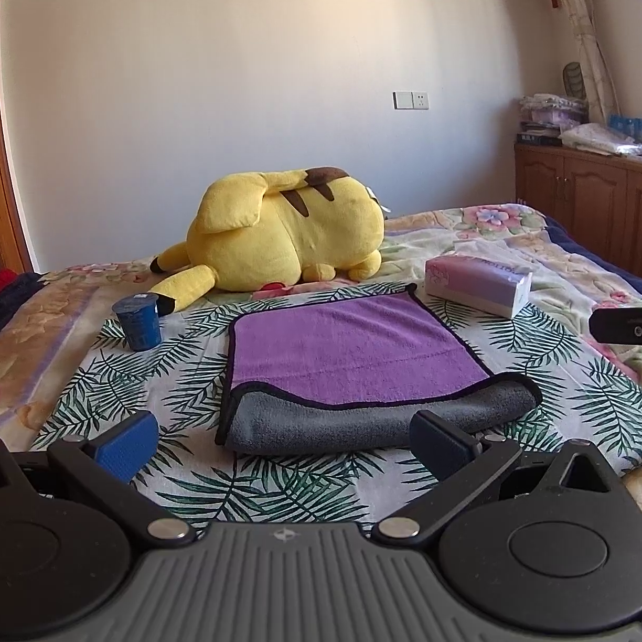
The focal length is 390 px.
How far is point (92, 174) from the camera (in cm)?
153.1
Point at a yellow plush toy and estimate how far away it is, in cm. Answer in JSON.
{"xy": [283, 233], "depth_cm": 70.3}
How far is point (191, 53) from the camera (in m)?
1.346
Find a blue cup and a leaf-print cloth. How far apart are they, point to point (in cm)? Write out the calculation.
Blue cup: pixel (138, 319), depth ≈ 49.9 cm
Leaf-print cloth: pixel (188, 379), depth ≈ 44.4 cm
Offset across the image ≈ 11.0 cm
Depth offset = 49.9 - 44.4 = 5.5 cm
Distance = sqrt(offset across the image^2 + depth offset^2) = sqrt(11.0^2 + 5.5^2) = 12.3 cm
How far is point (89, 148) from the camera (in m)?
1.477
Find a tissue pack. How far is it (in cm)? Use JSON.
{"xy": [477, 282], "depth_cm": 51.2}
